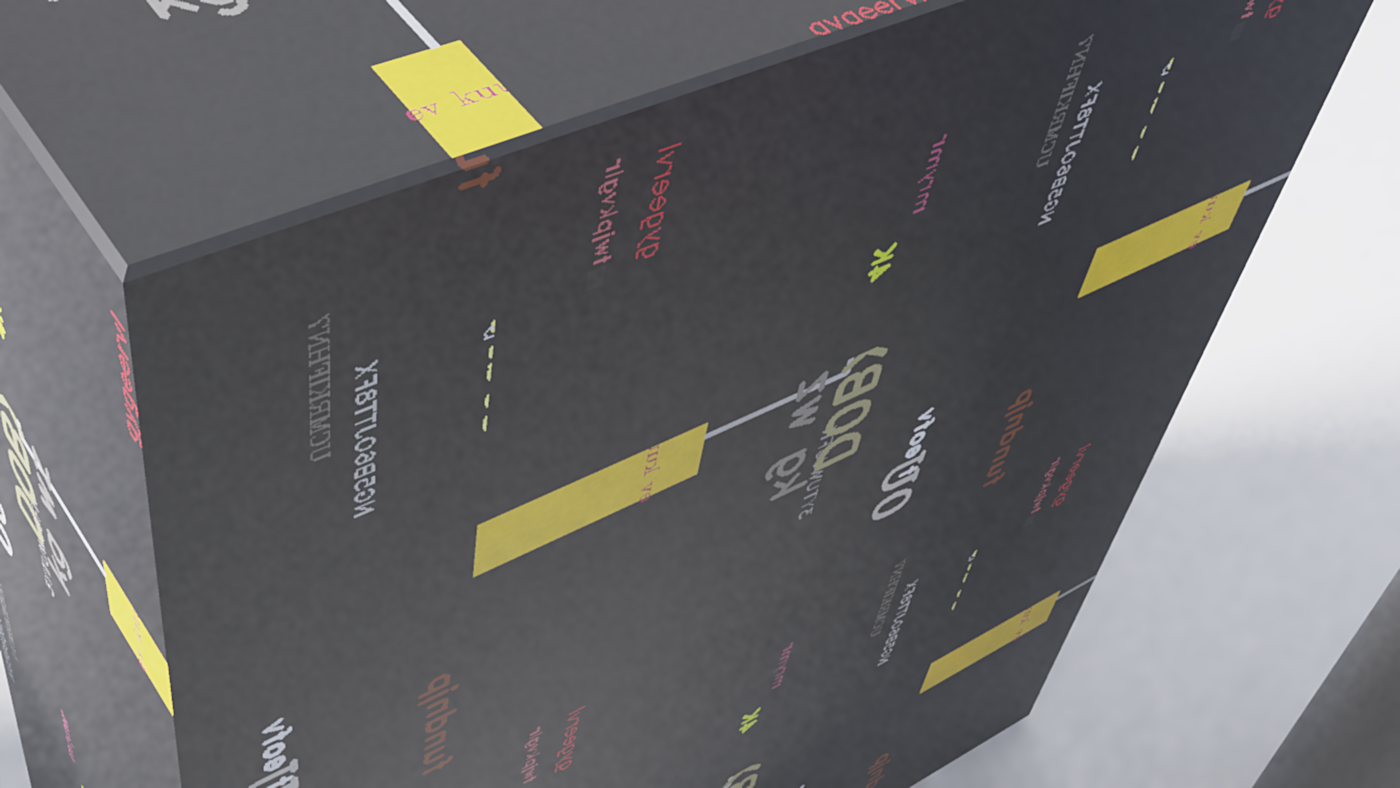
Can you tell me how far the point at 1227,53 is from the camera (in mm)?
217

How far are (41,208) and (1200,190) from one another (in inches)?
5.81

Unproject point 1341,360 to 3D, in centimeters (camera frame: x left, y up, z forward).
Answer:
(-14.9, 0.8, 42.9)

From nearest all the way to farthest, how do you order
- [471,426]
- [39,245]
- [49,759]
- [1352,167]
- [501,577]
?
[39,245] < [471,426] < [501,577] < [49,759] < [1352,167]

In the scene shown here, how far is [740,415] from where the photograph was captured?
204 millimetres

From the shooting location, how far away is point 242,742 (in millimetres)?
188

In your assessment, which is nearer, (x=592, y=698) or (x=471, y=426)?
(x=471, y=426)

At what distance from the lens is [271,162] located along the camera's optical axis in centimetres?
14.6

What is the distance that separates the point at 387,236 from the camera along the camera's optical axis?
0.492ft

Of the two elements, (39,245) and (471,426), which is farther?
(471,426)

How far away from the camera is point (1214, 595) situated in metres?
0.374

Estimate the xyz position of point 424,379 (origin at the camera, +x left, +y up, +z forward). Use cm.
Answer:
(2.5, 0.1, 16.6)

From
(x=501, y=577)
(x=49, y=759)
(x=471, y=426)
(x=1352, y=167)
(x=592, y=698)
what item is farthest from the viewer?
(x=1352, y=167)

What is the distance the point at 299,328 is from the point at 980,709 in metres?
0.203

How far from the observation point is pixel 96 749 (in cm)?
22.1

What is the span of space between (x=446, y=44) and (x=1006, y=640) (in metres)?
0.182

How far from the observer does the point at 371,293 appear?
153mm

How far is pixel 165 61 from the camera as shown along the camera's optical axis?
0.153 metres

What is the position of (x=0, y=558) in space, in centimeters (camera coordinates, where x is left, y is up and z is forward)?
(8.7, -2.0, 22.9)

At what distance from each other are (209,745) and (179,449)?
0.045 m

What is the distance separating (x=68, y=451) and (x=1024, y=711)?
215 mm

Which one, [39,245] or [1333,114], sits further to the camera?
[1333,114]

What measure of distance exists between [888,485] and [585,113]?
0.321ft
